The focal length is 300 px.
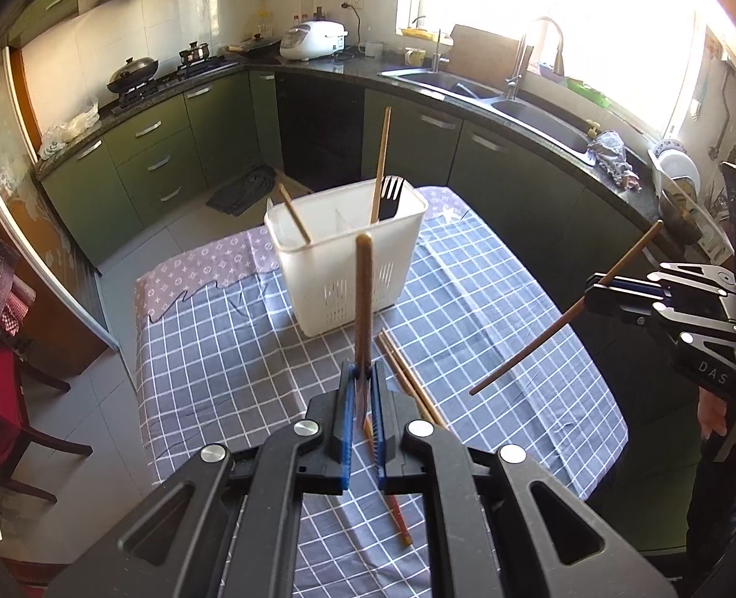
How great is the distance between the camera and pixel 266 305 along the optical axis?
0.373m

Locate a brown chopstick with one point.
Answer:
(363, 297)

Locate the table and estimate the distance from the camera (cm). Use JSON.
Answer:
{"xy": [219, 359], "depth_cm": 32.6}

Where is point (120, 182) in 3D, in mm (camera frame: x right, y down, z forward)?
(-1277, -606, 1040)

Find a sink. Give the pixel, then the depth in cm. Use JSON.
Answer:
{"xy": [532, 114], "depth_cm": 85.1}

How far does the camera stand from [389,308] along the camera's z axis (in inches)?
15.16

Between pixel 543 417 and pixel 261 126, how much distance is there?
1.858m

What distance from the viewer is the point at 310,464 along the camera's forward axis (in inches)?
2.69

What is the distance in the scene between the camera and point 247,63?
1.134 m

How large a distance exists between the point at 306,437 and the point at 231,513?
0.032 meters

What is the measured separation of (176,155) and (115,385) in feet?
3.996

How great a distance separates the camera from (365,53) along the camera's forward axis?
3.860 ft

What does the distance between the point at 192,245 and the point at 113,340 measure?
0.677m

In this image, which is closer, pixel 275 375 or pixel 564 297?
pixel 275 375

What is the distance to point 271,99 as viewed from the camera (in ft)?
4.069

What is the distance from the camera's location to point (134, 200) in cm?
117.9

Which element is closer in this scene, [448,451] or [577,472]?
[448,451]

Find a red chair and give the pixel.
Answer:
(3, 393)

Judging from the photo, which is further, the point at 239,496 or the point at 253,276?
the point at 253,276

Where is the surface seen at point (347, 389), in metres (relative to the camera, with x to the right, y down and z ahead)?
(-0.007, 0.031, 0.099)

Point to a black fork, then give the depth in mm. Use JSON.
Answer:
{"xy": [391, 196], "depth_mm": 295}

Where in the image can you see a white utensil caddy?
(349, 268)

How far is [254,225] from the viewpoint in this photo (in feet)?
4.892
